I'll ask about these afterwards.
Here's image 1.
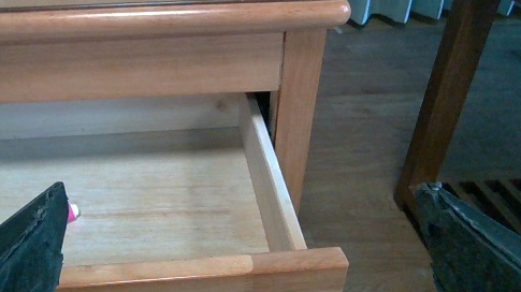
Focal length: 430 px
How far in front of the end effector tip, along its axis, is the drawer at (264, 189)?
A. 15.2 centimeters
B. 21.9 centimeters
B.

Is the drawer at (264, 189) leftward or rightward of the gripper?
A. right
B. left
A.

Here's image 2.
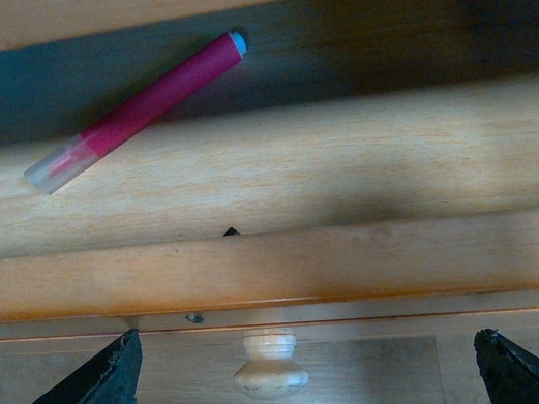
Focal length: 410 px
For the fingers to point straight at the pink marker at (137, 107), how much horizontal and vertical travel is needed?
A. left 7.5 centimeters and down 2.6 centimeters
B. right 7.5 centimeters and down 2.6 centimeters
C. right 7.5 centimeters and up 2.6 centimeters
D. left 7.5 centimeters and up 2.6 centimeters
D.

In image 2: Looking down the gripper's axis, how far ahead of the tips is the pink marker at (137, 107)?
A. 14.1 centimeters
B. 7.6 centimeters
A.

